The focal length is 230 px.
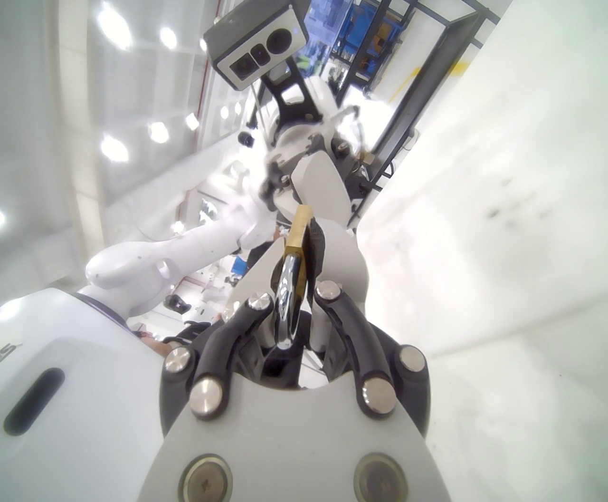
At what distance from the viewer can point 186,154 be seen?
4655 millimetres

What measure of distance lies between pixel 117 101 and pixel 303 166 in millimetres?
4257

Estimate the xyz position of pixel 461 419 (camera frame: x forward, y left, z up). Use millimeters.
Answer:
(169, -128, -139)

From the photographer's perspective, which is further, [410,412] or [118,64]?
[118,64]

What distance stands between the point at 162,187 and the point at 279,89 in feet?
16.16

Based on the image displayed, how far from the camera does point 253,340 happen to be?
0.08 metres

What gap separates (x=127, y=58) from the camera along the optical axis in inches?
111.86

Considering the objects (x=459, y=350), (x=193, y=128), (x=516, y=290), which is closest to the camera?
(x=516, y=290)

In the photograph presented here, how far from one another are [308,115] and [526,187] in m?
0.22

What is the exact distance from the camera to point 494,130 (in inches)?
9.87

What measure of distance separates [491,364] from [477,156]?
230 mm

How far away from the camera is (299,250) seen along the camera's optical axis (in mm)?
108

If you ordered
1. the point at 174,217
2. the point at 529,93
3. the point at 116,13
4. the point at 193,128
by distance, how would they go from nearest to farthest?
1. the point at 529,93
2. the point at 116,13
3. the point at 193,128
4. the point at 174,217

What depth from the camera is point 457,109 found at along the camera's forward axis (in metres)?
0.34

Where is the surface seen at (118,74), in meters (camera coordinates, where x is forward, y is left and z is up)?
(2.845, 2.413, 2.249)

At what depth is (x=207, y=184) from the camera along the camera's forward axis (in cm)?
544.8

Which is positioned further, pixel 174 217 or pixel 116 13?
pixel 174 217

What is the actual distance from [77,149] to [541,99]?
430.3 cm

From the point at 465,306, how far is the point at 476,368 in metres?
0.05

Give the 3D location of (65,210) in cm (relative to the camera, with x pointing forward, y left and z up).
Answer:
(316.0, 341.9, 47.9)

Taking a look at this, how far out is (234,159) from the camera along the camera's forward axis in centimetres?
554.9

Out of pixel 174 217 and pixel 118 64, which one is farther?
pixel 174 217

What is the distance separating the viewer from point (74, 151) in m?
2.87
